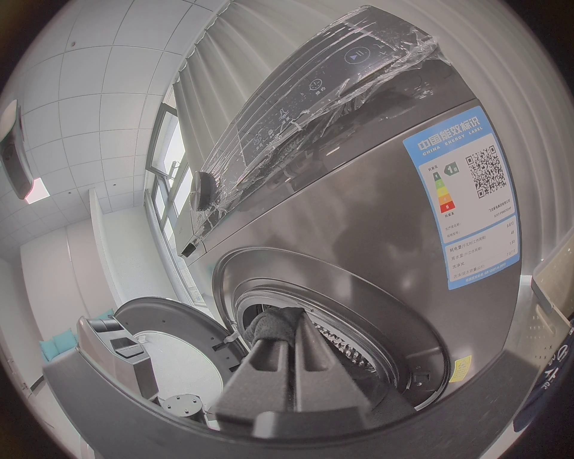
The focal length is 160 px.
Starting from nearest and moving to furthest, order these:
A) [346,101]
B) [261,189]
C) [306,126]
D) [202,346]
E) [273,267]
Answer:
1. [346,101]
2. [306,126]
3. [261,189]
4. [273,267]
5. [202,346]

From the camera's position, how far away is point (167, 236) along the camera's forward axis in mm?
2934

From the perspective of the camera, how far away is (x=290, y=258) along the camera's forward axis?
0.165 m

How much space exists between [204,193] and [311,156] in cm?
15.7

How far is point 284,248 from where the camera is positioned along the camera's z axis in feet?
0.524

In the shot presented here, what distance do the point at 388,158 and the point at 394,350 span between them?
0.625ft

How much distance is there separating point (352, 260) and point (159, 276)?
4062 millimetres

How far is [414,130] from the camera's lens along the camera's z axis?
2.77 inches

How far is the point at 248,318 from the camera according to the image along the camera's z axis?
30.8cm

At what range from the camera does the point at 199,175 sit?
0.637ft

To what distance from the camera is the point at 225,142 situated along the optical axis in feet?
0.559

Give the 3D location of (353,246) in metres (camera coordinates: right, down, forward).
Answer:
(0.052, 0.014, 0.117)

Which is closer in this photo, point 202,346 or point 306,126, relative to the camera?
point 306,126

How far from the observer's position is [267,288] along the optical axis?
0.209 metres

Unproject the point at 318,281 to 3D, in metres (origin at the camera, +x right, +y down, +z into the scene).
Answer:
(0.032, 0.054, 0.155)

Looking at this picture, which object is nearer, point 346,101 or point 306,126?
point 346,101

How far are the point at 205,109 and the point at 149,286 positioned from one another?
3.582 meters

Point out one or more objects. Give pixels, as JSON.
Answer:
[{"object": "black garment", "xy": [272, 323]}]
